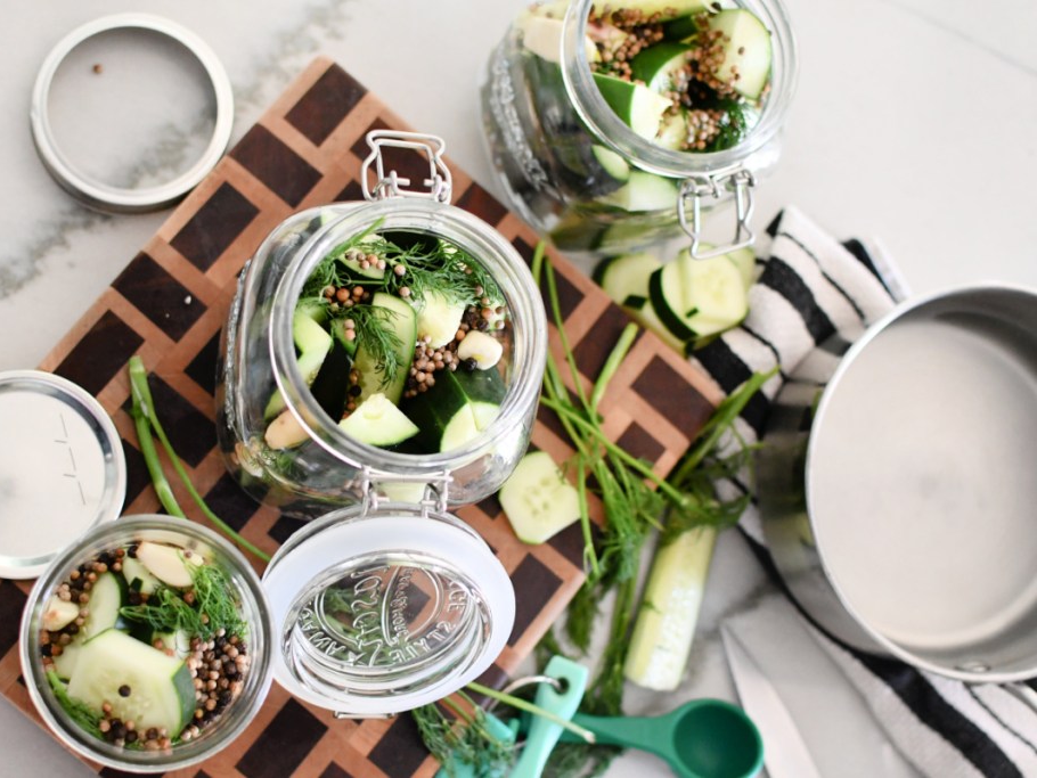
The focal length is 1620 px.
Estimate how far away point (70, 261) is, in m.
0.74
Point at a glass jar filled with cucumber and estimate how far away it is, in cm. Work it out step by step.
Position in the image: (381, 430)
Endpoints: (375, 714), (385, 131)
Size in the image = sqrt((385 - 375)^2 + (714 - 131)^2) = 583 px
Physical size ≈ 22.2 cm
Depth = focal length * physical size / size in the image = 1620 * 22.2 / 583 = 61.7 cm
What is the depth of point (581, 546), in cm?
72.9
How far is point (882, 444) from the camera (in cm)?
78.0
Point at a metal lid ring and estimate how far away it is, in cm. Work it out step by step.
Position in the image: (104, 190)
Endpoints: (64, 188), (206, 46)
Size in the image = sqrt((206 - 64)^2 + (188 - 46)^2) = 201 px
Physical size ≈ 9.1 cm
Depth = focal length * physical size / size in the image = 1620 * 9.1 / 201 = 73.3 cm
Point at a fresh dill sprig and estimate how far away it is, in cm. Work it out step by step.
Position in the image: (194, 613)
Endpoints: (122, 615), (237, 600)
Size in the image = sqrt((237 - 122)^2 + (615 - 600)^2) = 116 px
Physical size ≈ 4.5 cm
Depth = focal length * physical size / size in the image = 1620 * 4.5 / 116 = 62.8 cm
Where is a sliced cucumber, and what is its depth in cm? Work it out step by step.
Position in the image: (133, 682)
Endpoints: (76, 658), (194, 710)
Size in the image = sqrt((194 - 76)^2 + (710 - 658)^2) = 129 px
Physical size ≈ 4.8 cm
Depth = focal length * physical size / size in the image = 1620 * 4.8 / 129 = 60.3 cm
